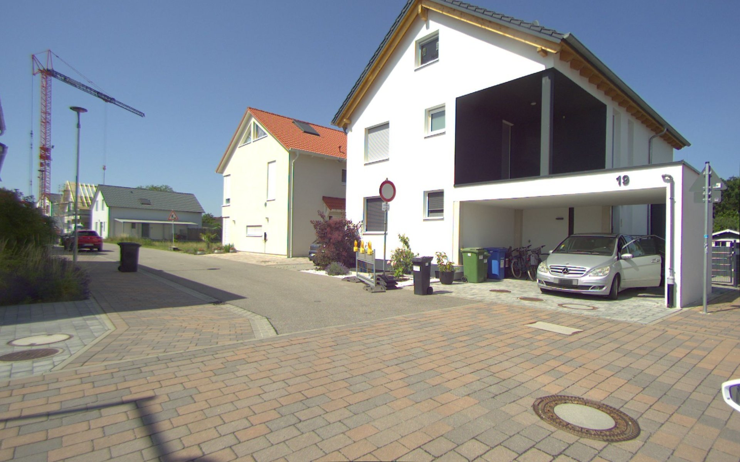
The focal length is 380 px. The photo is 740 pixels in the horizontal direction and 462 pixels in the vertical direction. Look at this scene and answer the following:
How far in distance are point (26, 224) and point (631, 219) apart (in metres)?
21.9

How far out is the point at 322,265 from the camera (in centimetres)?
1564

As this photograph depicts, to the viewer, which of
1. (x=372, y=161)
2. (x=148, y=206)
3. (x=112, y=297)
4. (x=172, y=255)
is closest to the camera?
(x=112, y=297)

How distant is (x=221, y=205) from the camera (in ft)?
91.5

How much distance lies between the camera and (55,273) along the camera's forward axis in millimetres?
8096

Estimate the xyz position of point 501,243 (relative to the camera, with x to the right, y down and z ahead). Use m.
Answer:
(4.89, 0.37, 14.47)

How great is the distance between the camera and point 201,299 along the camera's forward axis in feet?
27.4

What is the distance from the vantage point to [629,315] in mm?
6726

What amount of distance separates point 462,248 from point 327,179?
1242 cm

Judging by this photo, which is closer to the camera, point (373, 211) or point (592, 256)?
point (592, 256)

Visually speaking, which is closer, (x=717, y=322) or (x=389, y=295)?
(x=717, y=322)

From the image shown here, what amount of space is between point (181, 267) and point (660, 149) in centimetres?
2219

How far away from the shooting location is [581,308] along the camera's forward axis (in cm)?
735

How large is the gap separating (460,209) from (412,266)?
3.95 metres

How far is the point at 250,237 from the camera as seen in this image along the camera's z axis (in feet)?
79.3

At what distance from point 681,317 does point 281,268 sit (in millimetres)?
12070

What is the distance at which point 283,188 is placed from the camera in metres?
21.2

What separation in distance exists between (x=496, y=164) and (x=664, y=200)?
6549 millimetres

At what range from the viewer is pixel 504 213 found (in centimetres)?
1495

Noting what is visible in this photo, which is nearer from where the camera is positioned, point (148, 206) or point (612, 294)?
point (612, 294)

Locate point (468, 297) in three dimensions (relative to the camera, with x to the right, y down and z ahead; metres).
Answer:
(2.15, 1.38, 8.54)

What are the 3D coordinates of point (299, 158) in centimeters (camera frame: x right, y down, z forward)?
(-417, -410, 2147)

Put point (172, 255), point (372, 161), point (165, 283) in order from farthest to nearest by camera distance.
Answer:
point (172, 255) → point (372, 161) → point (165, 283)
